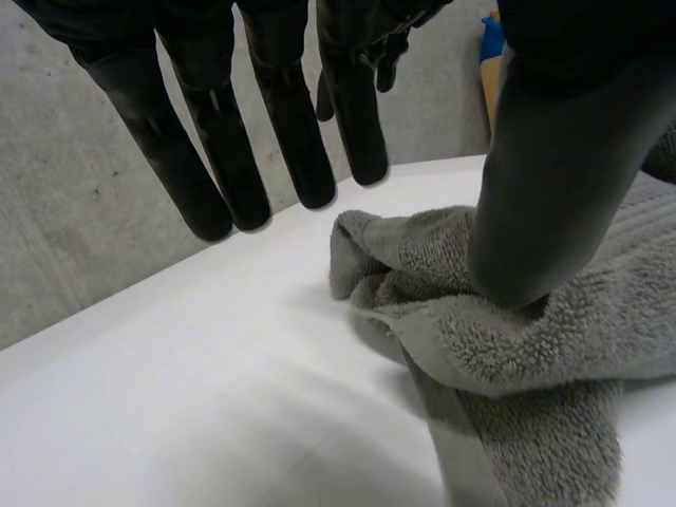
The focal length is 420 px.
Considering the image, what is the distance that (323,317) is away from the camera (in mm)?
361

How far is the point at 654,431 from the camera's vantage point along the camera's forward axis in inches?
7.19

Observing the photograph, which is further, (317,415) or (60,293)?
(60,293)

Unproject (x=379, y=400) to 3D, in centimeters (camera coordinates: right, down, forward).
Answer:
(2.4, 8.4, 24.1)

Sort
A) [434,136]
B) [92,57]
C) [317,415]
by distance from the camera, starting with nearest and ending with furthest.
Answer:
[92,57], [317,415], [434,136]

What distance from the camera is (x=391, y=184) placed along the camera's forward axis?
78.7 cm

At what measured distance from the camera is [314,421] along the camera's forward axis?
0.241 m

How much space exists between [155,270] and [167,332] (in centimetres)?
28.4

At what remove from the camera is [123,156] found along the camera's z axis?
2.097ft

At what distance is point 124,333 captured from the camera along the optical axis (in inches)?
18.39

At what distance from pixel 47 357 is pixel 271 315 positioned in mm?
285

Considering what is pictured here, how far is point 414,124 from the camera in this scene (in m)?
1.090

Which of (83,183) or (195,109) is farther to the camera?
(83,183)

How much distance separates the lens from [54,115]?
0.577 metres

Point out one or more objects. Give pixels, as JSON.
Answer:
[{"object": "towel", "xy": [549, 329]}]

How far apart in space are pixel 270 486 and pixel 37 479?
17.3 centimetres

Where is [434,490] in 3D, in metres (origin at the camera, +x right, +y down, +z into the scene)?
(0.041, 0.101, 0.178)

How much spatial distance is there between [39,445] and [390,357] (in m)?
0.265
